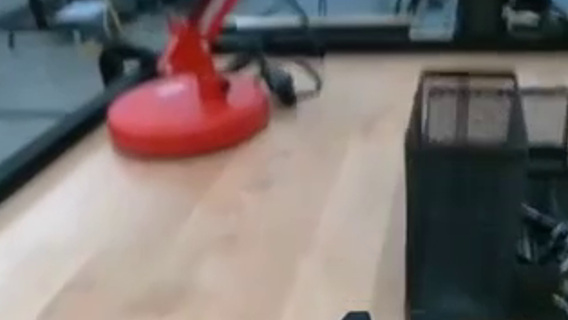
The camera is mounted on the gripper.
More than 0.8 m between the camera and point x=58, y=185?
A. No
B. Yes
A
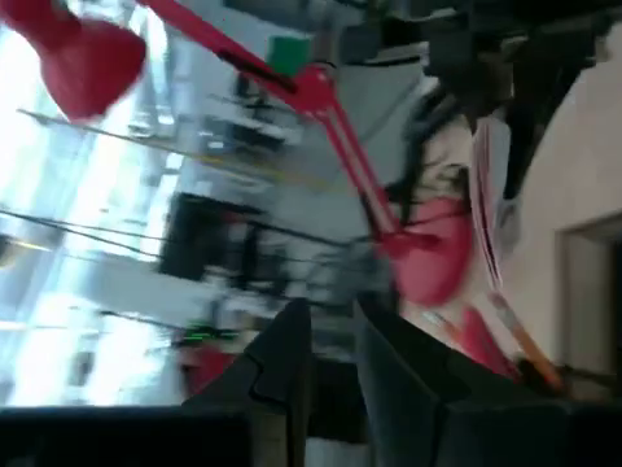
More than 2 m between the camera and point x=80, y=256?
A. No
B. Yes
B
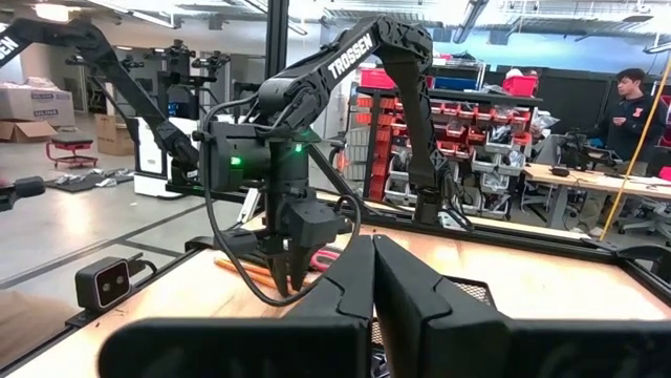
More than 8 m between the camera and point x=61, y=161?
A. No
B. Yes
A
